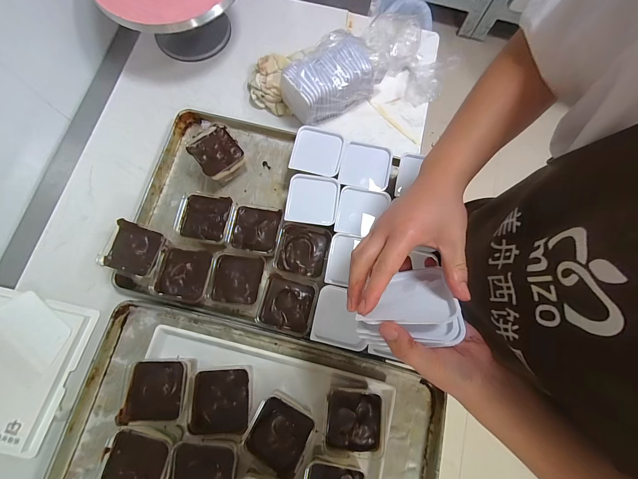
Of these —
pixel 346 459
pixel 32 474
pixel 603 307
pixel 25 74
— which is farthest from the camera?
pixel 25 74

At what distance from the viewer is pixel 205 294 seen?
486 millimetres

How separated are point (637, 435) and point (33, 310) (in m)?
0.804

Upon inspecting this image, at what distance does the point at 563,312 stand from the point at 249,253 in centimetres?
43.0

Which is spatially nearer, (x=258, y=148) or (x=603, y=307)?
(x=603, y=307)

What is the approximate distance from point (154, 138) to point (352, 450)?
0.712 metres

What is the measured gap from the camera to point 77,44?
0.624 m

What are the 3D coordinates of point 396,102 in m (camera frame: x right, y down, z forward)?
(0.188, -0.330, 0.681)

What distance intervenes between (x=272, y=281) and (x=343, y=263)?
129mm

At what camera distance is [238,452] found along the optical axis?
0.400 m

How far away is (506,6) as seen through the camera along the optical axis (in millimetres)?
1568

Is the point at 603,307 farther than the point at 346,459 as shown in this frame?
No

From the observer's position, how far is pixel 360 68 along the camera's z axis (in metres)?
0.574

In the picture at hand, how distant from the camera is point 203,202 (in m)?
0.528

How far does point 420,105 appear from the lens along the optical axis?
678 millimetres

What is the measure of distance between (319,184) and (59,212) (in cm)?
52.6

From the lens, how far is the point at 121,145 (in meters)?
0.608

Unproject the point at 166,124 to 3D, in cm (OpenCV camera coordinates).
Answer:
(-34.9, -26.1, 64.3)

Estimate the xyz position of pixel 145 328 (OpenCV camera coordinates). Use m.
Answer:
(-0.313, 0.160, 0.508)

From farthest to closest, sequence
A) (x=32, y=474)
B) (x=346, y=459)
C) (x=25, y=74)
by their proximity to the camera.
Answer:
(x=25, y=74)
(x=32, y=474)
(x=346, y=459)

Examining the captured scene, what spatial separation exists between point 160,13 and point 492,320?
0.764 meters

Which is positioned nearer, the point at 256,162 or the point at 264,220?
the point at 264,220

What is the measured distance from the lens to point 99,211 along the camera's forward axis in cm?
59.1
